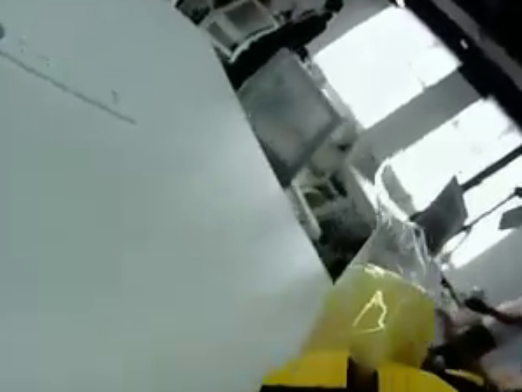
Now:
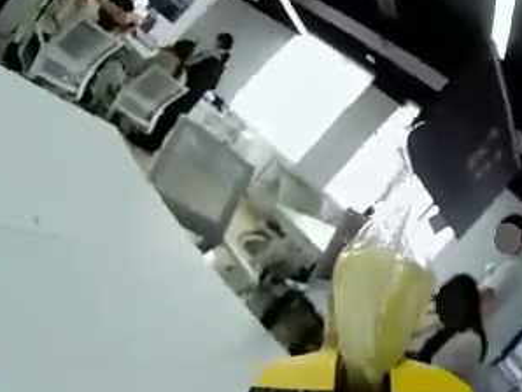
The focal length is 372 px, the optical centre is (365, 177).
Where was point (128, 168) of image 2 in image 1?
[218, 79]
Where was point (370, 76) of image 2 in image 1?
[457, 61]
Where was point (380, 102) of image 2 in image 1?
[463, 90]
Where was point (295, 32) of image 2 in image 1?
[391, 2]
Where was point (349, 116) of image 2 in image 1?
[429, 96]
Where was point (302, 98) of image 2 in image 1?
[386, 68]
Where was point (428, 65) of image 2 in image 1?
[520, 65]
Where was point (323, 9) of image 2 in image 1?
out of view
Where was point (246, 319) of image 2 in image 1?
[316, 268]
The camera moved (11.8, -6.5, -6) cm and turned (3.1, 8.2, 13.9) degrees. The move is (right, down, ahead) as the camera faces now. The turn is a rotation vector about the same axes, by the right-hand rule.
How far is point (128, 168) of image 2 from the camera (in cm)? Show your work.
Same point in image 1: (218, 79)
Lens distortion: too large to triangulate
Depth ≈ 85.6 cm
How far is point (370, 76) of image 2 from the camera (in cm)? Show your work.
Same point in image 1: (457, 61)
Lens distortion: too large to triangulate
Depth ≈ 466.0 cm
